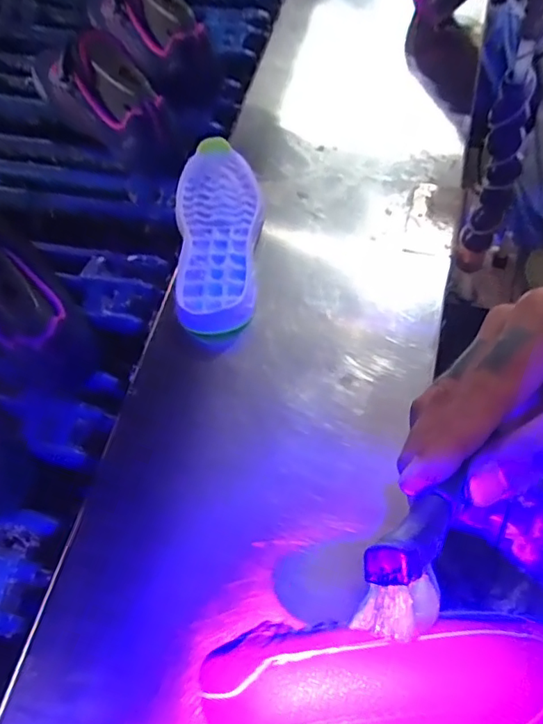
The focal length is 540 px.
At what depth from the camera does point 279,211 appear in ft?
1.817

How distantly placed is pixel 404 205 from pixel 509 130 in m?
0.126

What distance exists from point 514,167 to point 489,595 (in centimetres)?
33.4

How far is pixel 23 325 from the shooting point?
1.450 feet

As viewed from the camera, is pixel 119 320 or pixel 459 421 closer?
pixel 459 421

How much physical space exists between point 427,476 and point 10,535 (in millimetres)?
369

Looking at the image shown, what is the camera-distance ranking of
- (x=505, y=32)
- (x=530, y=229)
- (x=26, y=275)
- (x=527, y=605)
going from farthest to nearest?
(x=505, y=32), (x=530, y=229), (x=26, y=275), (x=527, y=605)

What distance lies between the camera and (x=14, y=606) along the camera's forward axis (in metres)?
0.389

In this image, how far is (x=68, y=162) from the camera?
0.677 m

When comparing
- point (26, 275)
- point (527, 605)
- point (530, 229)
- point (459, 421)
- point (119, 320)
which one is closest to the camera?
point (459, 421)

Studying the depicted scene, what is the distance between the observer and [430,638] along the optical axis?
0.139 meters

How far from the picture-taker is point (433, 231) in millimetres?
515

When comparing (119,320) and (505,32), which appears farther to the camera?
(505,32)

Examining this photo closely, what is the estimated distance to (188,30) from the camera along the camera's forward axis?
0.642 m

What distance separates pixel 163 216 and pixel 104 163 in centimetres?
11.3

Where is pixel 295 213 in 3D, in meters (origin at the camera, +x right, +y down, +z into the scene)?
(0.027, -0.127, 0.551)

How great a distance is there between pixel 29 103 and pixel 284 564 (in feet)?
2.071

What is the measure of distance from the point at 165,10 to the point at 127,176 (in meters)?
0.165

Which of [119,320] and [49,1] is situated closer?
[119,320]

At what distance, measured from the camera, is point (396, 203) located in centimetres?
53.8

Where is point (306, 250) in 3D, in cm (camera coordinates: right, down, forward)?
(3.6, -8.9, 52.6)

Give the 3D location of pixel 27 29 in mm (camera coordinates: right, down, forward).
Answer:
(-315, -410, 832)

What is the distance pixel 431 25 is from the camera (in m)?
0.679
